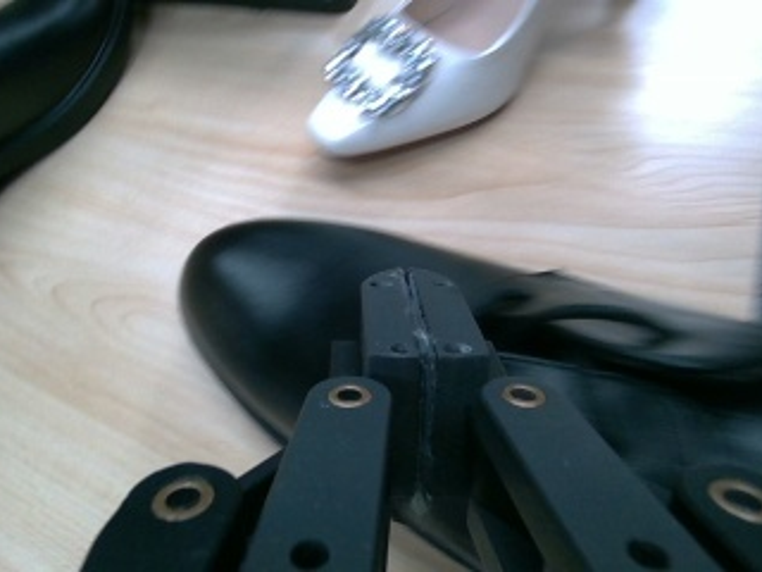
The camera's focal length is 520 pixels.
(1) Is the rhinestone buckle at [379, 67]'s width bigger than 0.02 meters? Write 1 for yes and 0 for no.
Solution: 1
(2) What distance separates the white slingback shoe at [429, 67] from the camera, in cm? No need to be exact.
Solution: 24 centimeters
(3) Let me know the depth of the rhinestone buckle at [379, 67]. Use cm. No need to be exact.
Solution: 25 centimeters
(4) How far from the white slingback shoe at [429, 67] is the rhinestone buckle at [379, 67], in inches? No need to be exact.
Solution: 1 inch
